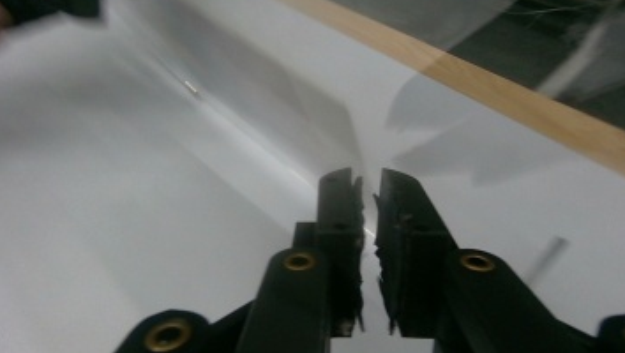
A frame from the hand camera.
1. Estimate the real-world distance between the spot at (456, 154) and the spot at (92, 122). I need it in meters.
Around 0.318m.
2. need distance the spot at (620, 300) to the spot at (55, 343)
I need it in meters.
Around 0.342m.
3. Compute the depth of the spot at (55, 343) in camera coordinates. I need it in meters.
Around 0.224m.
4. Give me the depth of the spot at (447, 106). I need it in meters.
Around 0.353m.
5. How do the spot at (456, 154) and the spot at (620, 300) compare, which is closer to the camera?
The spot at (620, 300).
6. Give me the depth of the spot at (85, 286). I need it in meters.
Around 0.247m.
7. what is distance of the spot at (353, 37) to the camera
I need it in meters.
Around 0.465m.
